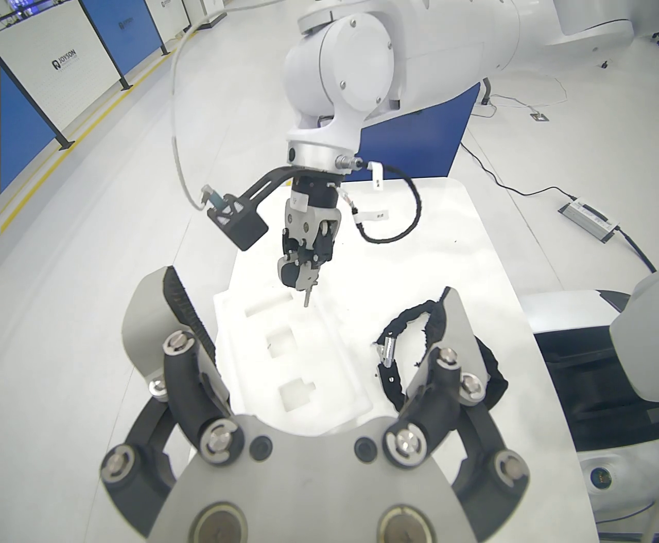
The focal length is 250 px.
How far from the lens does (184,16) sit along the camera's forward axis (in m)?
4.238

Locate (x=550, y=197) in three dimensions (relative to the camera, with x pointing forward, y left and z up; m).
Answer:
(1.426, -1.446, 0.489)

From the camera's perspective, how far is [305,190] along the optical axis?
0.268m

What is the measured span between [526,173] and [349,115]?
198.9 cm

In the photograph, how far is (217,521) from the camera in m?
0.048

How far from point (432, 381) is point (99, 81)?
188.46 inches

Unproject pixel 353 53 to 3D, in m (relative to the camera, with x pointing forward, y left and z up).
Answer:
(0.198, -0.032, 0.188)

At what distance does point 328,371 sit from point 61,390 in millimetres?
1483

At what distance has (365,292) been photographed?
517 millimetres

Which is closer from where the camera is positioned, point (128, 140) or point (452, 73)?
point (452, 73)

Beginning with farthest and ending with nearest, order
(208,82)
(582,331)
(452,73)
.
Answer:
(208,82), (582,331), (452,73)

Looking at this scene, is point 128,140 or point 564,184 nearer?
point 564,184

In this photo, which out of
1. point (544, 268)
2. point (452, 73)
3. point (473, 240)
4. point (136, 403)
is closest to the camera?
point (452, 73)

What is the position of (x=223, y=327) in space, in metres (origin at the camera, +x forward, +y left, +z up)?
(0.452, 0.170, -0.095)

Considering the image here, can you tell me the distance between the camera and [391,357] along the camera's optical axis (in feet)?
1.337

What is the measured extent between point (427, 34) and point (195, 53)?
17.033 feet

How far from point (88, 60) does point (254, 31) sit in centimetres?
261.2

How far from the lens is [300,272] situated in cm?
32.3

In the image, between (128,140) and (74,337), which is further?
(128,140)

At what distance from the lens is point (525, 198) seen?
143.8cm

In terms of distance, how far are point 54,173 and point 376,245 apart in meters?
3.312

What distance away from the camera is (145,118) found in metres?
2.556

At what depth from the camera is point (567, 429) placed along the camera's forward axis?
342mm
